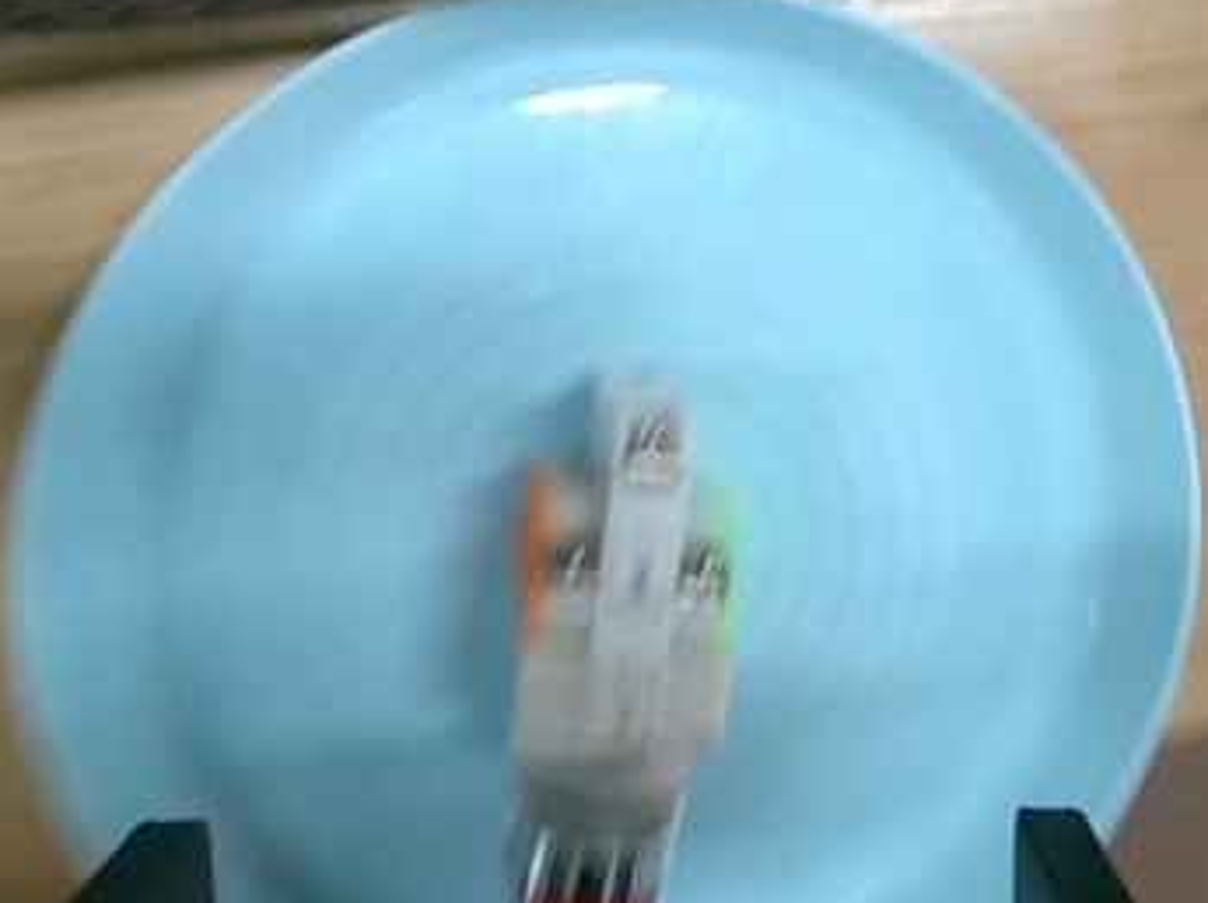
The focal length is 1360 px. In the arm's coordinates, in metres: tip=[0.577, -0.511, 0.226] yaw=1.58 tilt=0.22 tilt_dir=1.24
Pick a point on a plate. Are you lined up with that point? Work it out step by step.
Plate: pixel (716, 180)
Where the gripper would land: (590, 733)
Error right in the image ≈ 0.030 m
Error up in the image ≈ 0.076 m
Image right, in the arm's axes = (cos(yaw), sin(yaw)) = (cos(1.58), sin(1.58)) = (-0.009, 1.000)
Image up, in the arm's axes = (-sin(yaw), cos(yaw)) = (-1.000, -0.009)
Move = error right × image right + error up × image up = 0.030 × (-0.009, 1.000) + 0.076 × (-1.000, -0.009) = (-0.076, 0.029) m
Goal = tip + move = (0.577, -0.511) + (-0.076, 0.029) = (0.501, -0.482) m
Length of the move = √((-0.076)² + 0.029²) = 0.081 m
Lined up (within 0.02 m)? 0.081 ≥ 0.02, so no
